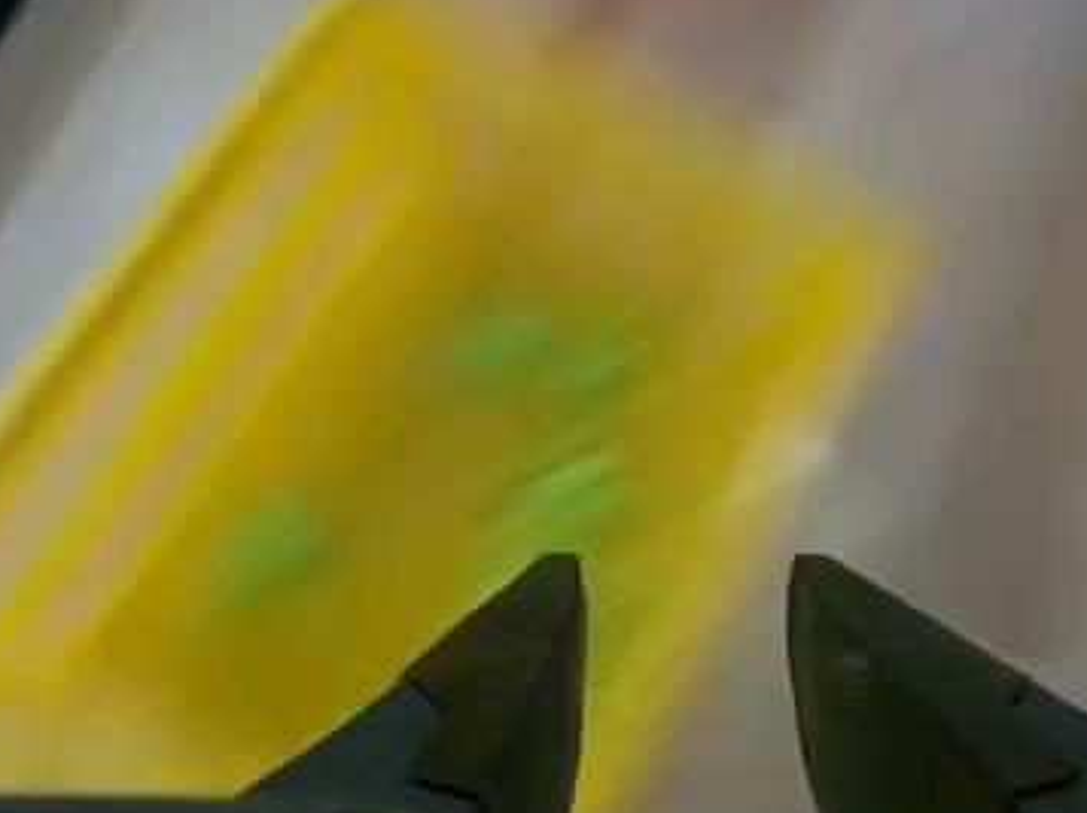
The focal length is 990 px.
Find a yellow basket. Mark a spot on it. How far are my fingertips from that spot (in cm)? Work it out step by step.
Where the fingertips would meet: pixel (697, 606), depth: about 11.0 cm
Yellow basket: pixel (449, 178), depth: about 21.4 cm
Forward = object depth - fingertip depth = 21.4 - 11.0 = 10.4 cm
Right of the fingertips: about -4.4 cm
Down from the fingertips: about -7.5 cm
Straight-line distance = sqrt(forward^2 + right^2 + down^2) = sqrt(10.4^2 + (-4.4)^2 + (-7.5)^2) = 13.6 cm
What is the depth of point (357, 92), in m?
0.188
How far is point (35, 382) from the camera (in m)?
0.153
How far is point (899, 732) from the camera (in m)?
0.076
